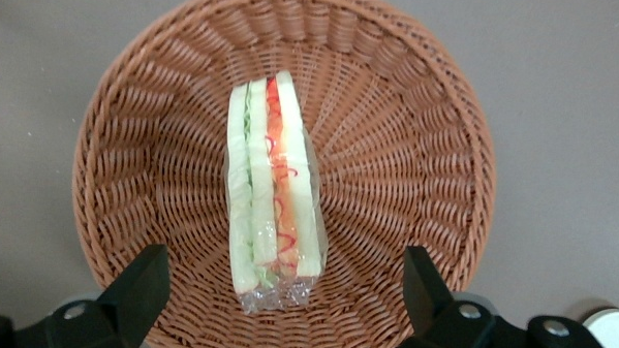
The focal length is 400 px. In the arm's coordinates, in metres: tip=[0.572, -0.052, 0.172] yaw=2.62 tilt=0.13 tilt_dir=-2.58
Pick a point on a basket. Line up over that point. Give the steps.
Basket: at (399, 130)
Going straight down, the gripper lands at: (290, 216)
Error right in the image: about 0.087 m
Error up in the image: about 0.039 m
Image right, in the arm's axes = (cos(yaw), sin(yaw)) = (cos(2.62), sin(2.62)) = (-0.867, 0.498)
Image up, in the arm's axes = (-sin(yaw), cos(yaw)) = (-0.498, -0.867)
Move = error right * image right + error up * image up = 0.087 * (-0.867, 0.498) + 0.039 * (-0.498, -0.867) = (-0.095, 0.010) m
New position = tip + move = (0.572, -0.052) + (-0.095, 0.010) = (0.477, -0.042) m
Distance to move = sqrt((-0.095)^2 + 0.010^2) = 0.096 m
Lined up before the move (within 0.02 m)? 0.096 >= 0.02, so no
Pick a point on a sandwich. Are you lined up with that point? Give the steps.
Sandwich: at (273, 186)
Going straight down, the gripper lands at: (290, 216)
Error right in the image: about -0.008 m
Error up in the image: about 0.016 m
Image right, in the arm's axes = (cos(yaw), sin(yaw)) = (cos(2.62), sin(2.62)) = (-0.867, 0.498)
Image up, in the arm's axes = (-sin(yaw), cos(yaw)) = (-0.498, -0.867)
Move = error right * image right + error up * image up = -0.008 * (-0.867, 0.498) + 0.016 * (-0.498, -0.867) = (-0.001, -0.018) m
New position = tip + move = (0.572, -0.052) + (-0.001, -0.018) = (0.571, -0.070) m
Distance to move = sqrt((-0.001)^2 + (-0.018)^2) = 0.018 m
Lined up (within 0.02 m)? 0.018 < 0.02, so yes
